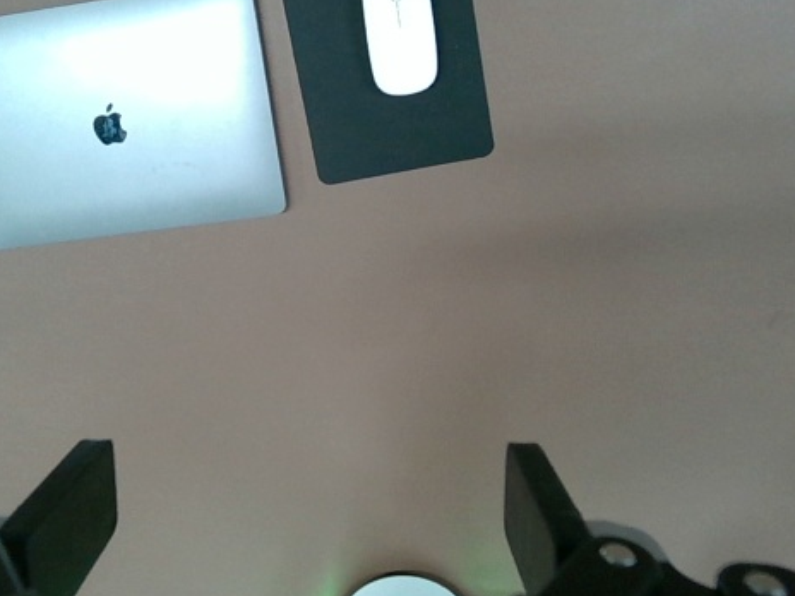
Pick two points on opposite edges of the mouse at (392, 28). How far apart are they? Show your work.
Physical size ≈ 5.9 cm
Endpoints: (365, 31), (433, 24)
Size in pixels = √((433 - 365)² + (31 - 24)²) = 68 px
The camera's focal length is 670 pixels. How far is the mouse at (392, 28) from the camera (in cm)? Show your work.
Distance = focal length · physical size / size in pixels = 670 · 5.9 / 68 = 58.1 cm
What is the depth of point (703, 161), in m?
0.605
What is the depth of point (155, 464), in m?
0.698
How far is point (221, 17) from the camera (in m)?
0.583
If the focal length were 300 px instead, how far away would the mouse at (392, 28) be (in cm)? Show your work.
Distance = focal length · physical size / size in pixels = 300 · 5.9 / 68 = 26.0 cm
